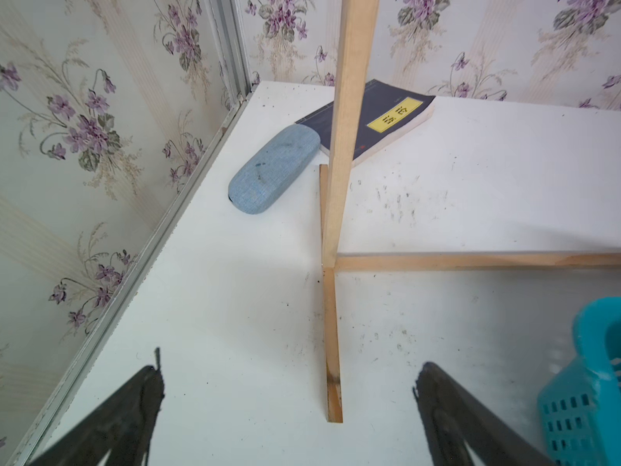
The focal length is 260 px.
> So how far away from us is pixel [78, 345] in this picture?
Maybe 29.8 cm.
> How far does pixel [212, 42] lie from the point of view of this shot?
Roughly 44.6 cm.
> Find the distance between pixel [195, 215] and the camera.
About 33.9 cm from the camera.
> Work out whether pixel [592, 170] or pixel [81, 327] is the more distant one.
My answer is pixel [592, 170].
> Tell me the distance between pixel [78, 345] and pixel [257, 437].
Somewhere around 25.5 cm.
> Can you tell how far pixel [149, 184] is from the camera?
Roughly 36.9 cm from the viewpoint.
